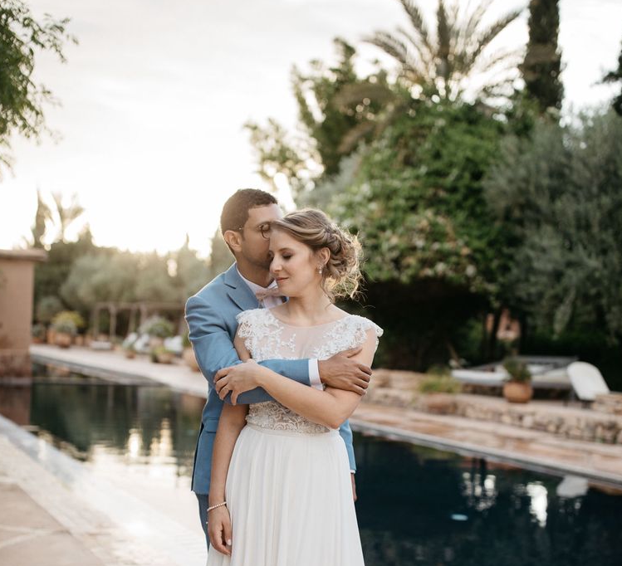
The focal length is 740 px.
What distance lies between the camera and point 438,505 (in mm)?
7053

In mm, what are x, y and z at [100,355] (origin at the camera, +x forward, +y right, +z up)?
(28699, -8172, -2826)

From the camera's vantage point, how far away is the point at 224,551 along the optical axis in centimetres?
226

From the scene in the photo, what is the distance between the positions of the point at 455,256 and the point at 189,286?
63.0ft

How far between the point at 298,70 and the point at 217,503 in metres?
29.5

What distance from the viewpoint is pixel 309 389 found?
2.12 meters

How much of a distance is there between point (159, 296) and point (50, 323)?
336 inches

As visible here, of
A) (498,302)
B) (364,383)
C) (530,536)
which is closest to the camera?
(364,383)

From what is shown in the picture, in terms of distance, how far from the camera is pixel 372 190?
15.0 meters

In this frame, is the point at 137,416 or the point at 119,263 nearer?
the point at 137,416

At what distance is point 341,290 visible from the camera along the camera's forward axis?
9.26ft

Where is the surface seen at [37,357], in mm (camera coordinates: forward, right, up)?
(27381, -10141, -2758)

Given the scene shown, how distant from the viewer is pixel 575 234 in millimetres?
12520

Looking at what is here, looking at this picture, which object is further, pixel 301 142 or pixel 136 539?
pixel 301 142

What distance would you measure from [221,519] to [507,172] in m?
12.3

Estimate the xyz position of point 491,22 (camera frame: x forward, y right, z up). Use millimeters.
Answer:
(16505, 4027, 5818)

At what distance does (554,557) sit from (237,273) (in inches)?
167

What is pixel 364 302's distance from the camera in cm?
1541

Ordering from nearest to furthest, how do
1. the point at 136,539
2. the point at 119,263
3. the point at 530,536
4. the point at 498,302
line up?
the point at 136,539 < the point at 530,536 < the point at 498,302 < the point at 119,263

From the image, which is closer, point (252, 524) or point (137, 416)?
point (252, 524)

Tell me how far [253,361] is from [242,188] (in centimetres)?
70

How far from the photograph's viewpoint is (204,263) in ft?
110

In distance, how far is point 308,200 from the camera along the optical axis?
2500 cm
